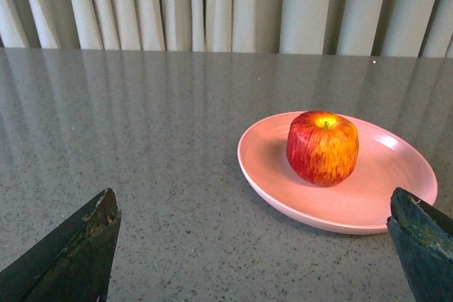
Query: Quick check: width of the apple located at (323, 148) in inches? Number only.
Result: 2.7
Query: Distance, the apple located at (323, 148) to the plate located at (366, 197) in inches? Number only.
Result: 2.9
